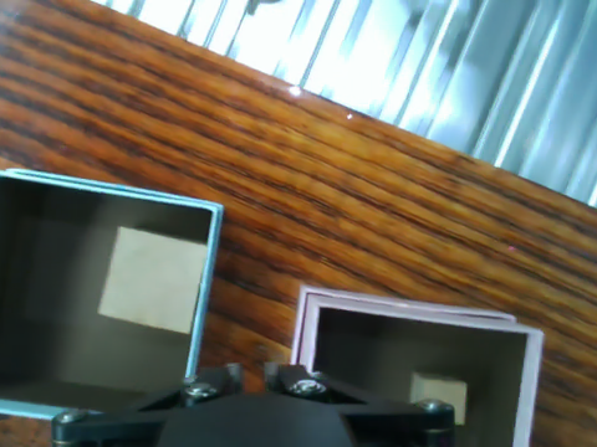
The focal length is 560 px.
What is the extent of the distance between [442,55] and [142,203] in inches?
10.05

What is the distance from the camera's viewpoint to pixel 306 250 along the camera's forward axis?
0.428m

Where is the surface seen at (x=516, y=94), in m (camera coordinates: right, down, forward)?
(0.168, -0.099, 0.446)

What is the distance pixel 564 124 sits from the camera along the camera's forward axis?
449 mm

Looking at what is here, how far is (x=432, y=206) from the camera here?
0.438 m

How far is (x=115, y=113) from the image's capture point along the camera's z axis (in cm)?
41.5

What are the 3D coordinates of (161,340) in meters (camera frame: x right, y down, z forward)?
(-0.102, 0.087, 0.412)

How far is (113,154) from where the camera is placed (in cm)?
41.5

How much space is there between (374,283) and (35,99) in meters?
0.291

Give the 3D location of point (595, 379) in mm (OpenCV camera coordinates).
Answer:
(227, 120, 449)

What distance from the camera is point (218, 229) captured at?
400mm

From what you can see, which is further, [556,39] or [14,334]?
[556,39]

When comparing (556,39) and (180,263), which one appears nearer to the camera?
(180,263)

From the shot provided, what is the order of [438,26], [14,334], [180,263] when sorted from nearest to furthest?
1. [180,263]
2. [14,334]
3. [438,26]

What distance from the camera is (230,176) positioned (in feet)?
1.388

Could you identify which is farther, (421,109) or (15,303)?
(421,109)

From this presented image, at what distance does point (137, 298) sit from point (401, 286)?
19.9 cm

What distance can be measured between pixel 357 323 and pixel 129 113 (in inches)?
9.16

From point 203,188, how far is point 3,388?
193 millimetres

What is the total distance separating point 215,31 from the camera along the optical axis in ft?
1.391

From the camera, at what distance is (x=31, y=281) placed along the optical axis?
40.2 cm

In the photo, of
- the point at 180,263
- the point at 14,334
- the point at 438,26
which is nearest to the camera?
the point at 180,263

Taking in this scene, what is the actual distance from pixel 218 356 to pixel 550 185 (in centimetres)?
28.6
